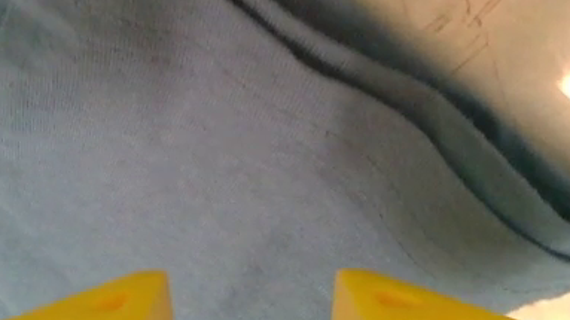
- where's the blue cloth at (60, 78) from the tool tip, lateral vertical and depth
(A) right by 0.036m, then down by 0.023m, then forward by 0.032m
(B) right by 0.036m, then up by 0.023m, then forward by 0.032m
(C) left by 0.036m, then down by 0.023m, then forward by 0.032m
(D) left by 0.036m, then up by 0.023m, then forward by 0.032m
- D
